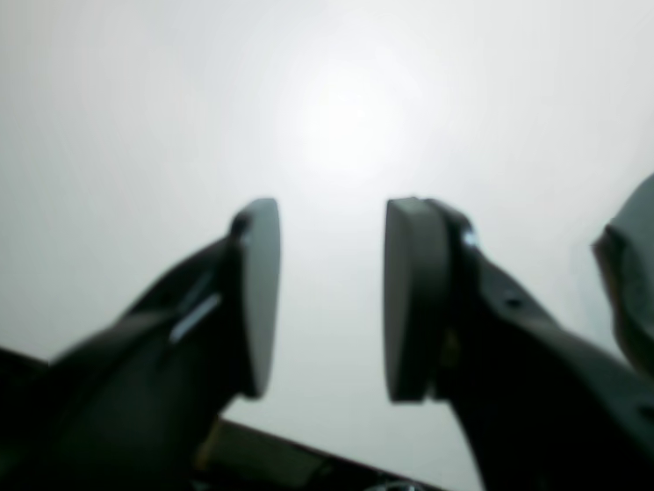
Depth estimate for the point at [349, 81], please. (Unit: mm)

275 mm.

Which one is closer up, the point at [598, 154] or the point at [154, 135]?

The point at [154, 135].

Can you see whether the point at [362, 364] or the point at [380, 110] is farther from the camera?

The point at [380, 110].

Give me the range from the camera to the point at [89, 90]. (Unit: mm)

246 mm.

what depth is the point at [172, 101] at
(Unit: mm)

252 mm.

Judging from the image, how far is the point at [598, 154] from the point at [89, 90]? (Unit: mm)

290 mm.

